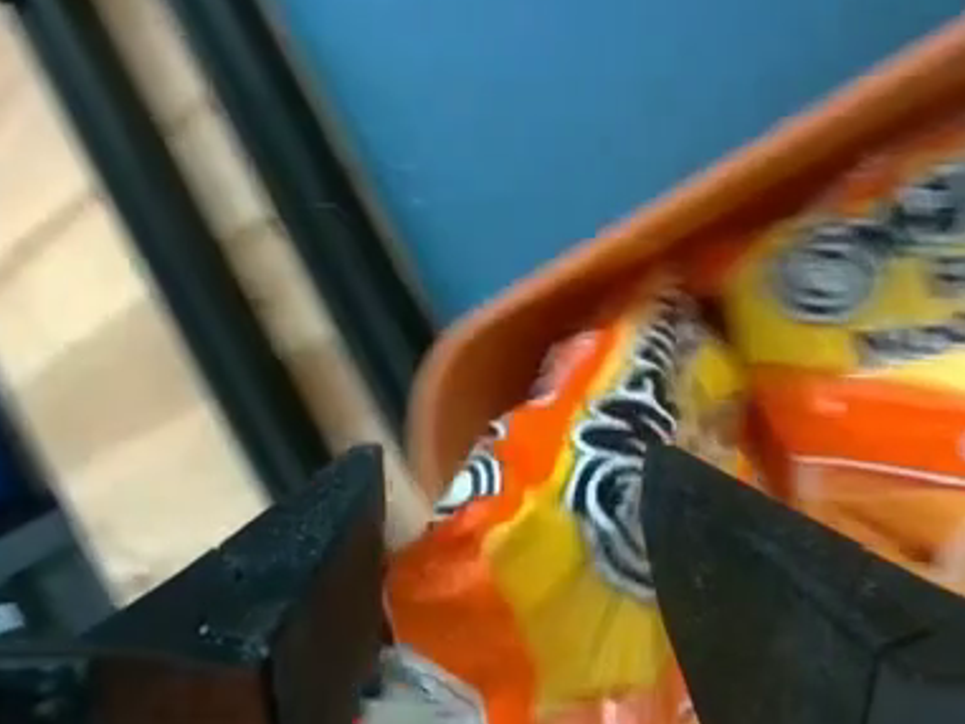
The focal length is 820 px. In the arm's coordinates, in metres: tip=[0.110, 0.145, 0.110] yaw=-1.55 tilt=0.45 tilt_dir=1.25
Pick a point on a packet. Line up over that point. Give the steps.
Packet: at (520, 586)
Going straight down, the gripper lands at: (558, 436)
Offset right in the picture ~ 0.001 m
Offset up in the picture ~ -0.016 m
Picture right, in the arm's axes = (cos(yaw), sin(yaw)) = (cos(-1.55), sin(-1.55)) = (0.021, -1.000)
Picture up, in the arm's axes = (-sin(yaw), cos(yaw)) = (1.000, 0.021)
Move = offset right * picture right + offset up * picture up = 0.001 * (0.021, -1.000) + (-0.016) * (1.000, 0.021) = (-0.016, -0.001) m
New position = tip + move = (0.110, 0.145) + (-0.016, -0.001) = (0.094, 0.144) m
Length of the move = sqrt((-0.016)**2 + (-0.001)**2) = 0.016 m
Lined up already (within 0.02 m)? 0.016 < 0.02, so yes
